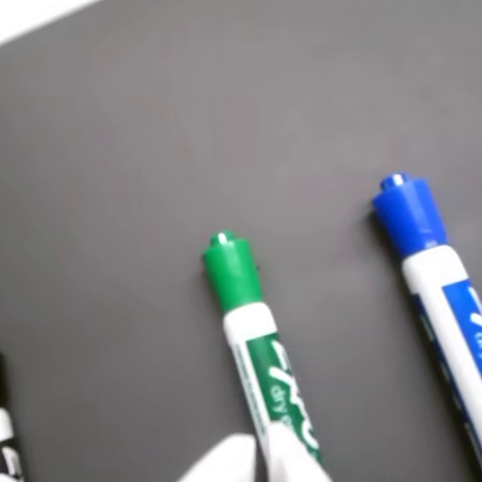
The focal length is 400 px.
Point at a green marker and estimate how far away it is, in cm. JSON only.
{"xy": [273, 396], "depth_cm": 12.2}
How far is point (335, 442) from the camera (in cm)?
13.9
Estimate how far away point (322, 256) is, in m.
0.156
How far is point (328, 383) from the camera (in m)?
0.143
